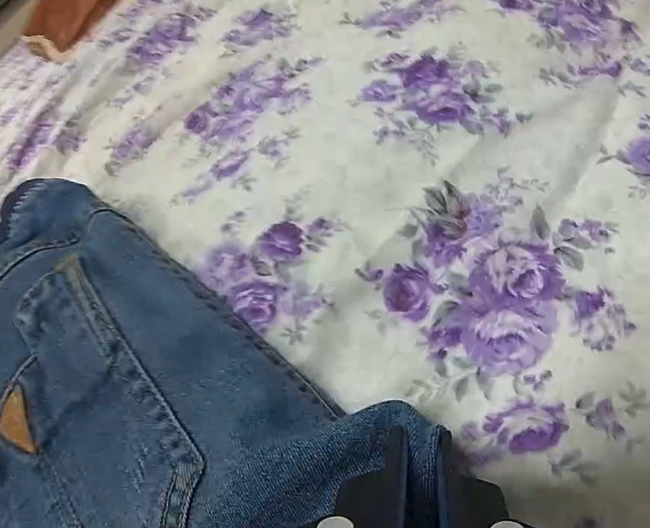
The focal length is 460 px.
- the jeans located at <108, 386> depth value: 13.5cm.
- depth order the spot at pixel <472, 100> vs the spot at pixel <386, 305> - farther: The spot at pixel <472, 100>.
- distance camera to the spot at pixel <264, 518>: 11.0cm.
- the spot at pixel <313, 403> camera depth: 12.8cm.
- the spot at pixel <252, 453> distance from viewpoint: 11.7cm.
